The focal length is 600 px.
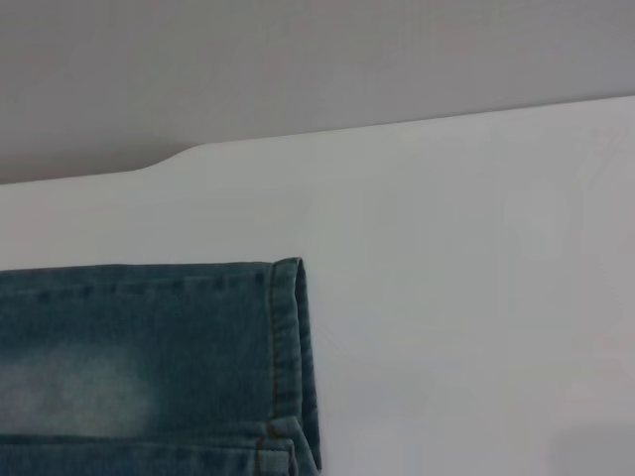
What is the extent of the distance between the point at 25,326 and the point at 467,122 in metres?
0.354

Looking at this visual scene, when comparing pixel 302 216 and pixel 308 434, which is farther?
pixel 302 216

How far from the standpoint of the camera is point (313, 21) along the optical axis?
41.7 cm

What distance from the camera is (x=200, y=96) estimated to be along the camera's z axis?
47.1 centimetres

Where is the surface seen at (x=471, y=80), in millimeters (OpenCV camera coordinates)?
(110, -119, 451)

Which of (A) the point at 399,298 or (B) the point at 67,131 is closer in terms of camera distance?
(A) the point at 399,298

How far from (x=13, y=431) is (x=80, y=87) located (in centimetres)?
25.6

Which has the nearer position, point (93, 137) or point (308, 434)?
point (308, 434)

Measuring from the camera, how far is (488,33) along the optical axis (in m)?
0.416

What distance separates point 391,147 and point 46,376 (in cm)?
29.1

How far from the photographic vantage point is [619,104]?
0.464 m

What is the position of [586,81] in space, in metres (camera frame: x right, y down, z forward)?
(0.196, -0.118, 0.453)

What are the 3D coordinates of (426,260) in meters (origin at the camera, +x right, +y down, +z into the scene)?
(0.067, 0.014, 0.393)

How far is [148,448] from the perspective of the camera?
0.321 metres

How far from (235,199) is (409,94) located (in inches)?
6.15

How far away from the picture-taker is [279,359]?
356mm

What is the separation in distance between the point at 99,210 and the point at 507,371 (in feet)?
1.058

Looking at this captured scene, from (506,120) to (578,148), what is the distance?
0.193 feet

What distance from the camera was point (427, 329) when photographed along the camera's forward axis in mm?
359

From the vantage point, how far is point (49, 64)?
0.449 meters

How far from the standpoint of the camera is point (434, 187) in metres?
0.437
